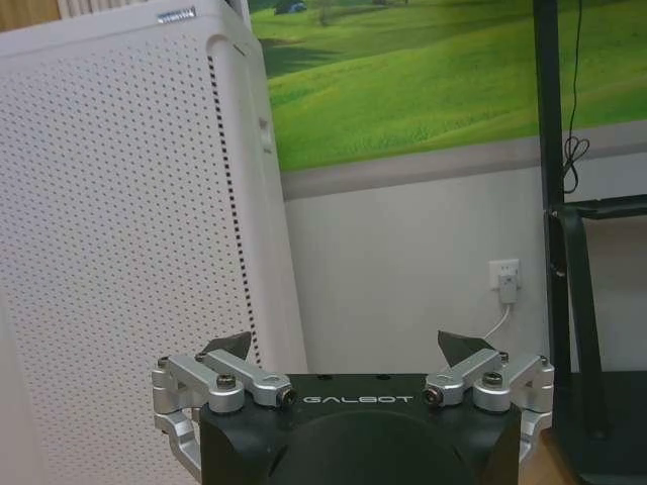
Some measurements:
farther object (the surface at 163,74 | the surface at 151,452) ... The surface at 151,452.
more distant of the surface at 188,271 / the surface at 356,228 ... The surface at 356,228.
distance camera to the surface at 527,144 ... 1.109m.
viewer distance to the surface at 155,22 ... 0.663m.
